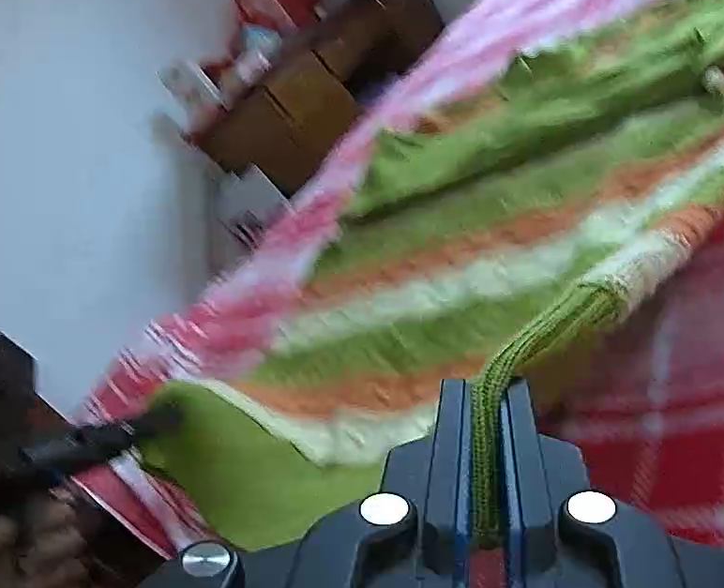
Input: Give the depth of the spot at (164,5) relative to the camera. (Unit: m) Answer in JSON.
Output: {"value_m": 2.177}
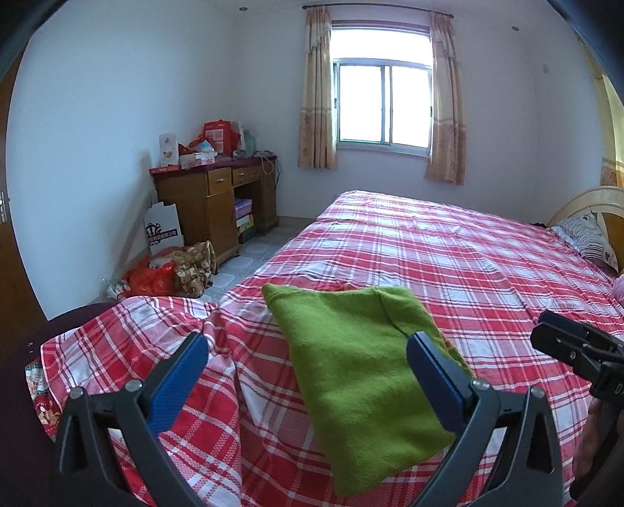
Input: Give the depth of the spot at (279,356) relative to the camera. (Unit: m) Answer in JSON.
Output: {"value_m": 0.284}
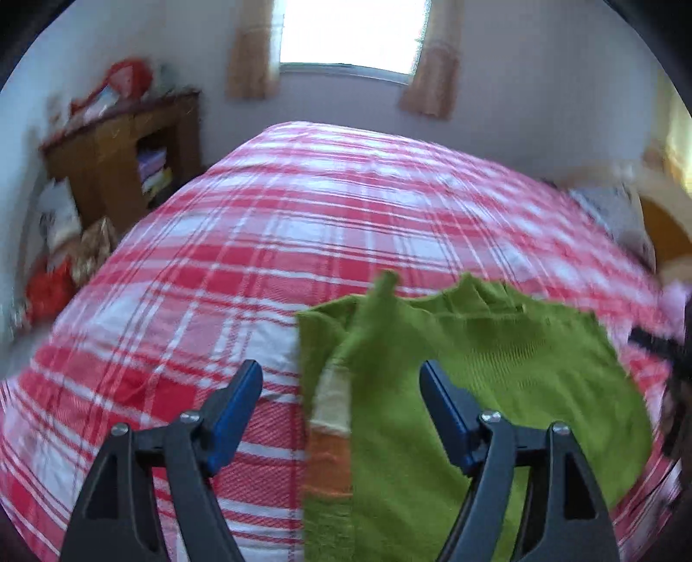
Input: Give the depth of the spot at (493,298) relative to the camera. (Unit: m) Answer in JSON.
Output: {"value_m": 0.254}
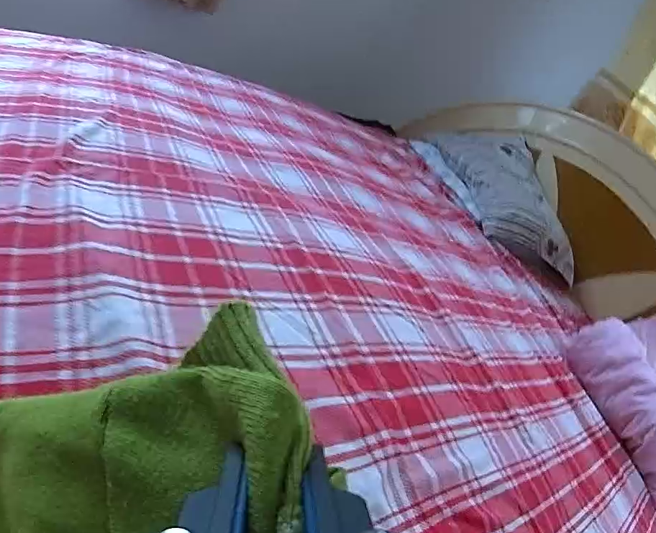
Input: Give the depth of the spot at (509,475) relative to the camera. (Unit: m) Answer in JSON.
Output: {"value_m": 0.388}
